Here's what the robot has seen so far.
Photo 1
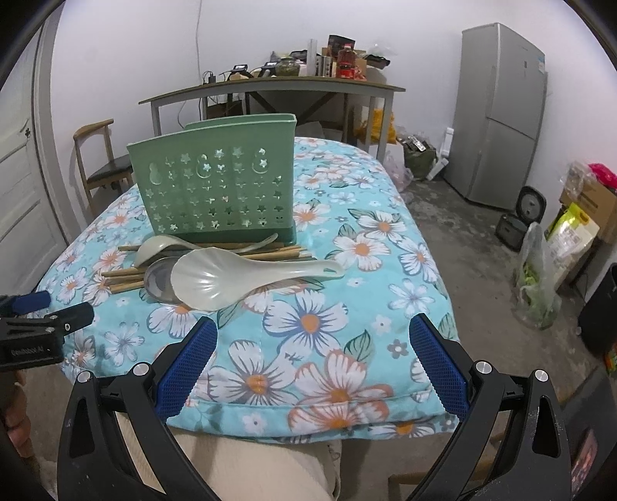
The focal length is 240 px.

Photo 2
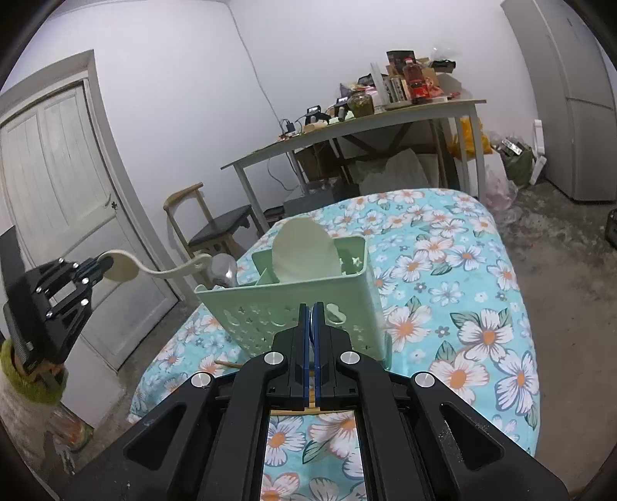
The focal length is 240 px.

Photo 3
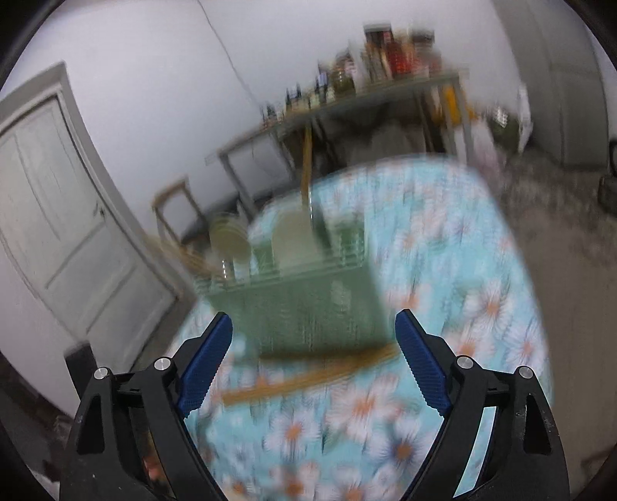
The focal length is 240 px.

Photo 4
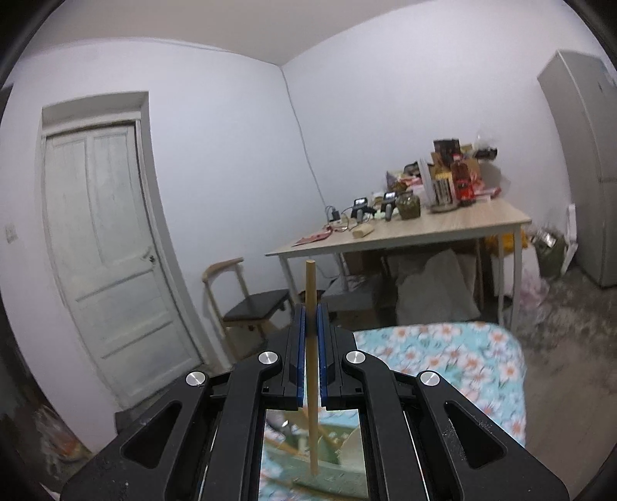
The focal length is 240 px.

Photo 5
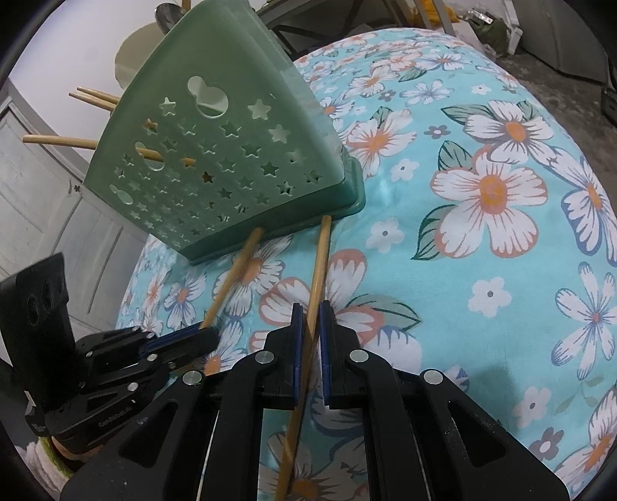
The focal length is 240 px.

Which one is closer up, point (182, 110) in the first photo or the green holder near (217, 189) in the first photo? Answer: the green holder near (217, 189) in the first photo
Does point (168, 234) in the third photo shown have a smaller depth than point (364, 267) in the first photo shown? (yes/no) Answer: no
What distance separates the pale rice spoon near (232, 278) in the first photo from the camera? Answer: 21.7 centimetres
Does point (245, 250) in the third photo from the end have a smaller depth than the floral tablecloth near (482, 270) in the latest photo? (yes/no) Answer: no
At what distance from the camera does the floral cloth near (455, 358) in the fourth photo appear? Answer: 43.0 centimetres
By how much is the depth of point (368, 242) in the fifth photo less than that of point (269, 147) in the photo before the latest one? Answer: 193.0 centimetres
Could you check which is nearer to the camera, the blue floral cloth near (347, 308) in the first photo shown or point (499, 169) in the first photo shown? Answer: the blue floral cloth near (347, 308) in the first photo shown
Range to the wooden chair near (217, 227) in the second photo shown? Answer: 132.2 centimetres
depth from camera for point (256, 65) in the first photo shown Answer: 162.4 centimetres
